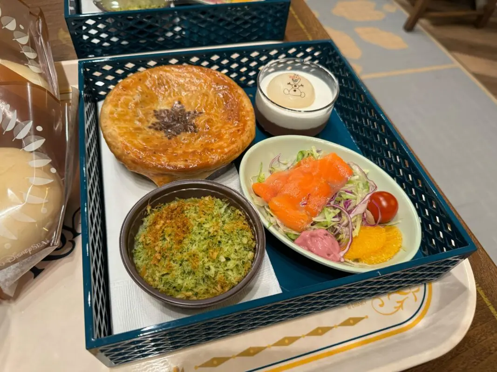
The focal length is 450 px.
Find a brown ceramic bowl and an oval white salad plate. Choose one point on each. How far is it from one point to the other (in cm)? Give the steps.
Brown ceramic bowl: pixel (187, 193), depth ≈ 34.9 cm
Oval white salad plate: pixel (347, 155), depth ≈ 40.3 cm
Offset in the image plane ≈ 13.9 cm
Depth offset = 40.3 - 34.9 = 5.4 cm
Straight-line distance = √(offset in the image plane² + depth offset²) = √(13.9² + 5.4²) = 14.9 cm
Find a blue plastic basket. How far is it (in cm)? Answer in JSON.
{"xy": [288, 263], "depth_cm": 35.4}
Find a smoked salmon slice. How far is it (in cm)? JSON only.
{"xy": [303, 189], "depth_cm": 36.1}
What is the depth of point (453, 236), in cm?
34.0
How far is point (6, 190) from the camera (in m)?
0.312
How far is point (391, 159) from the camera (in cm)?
40.1
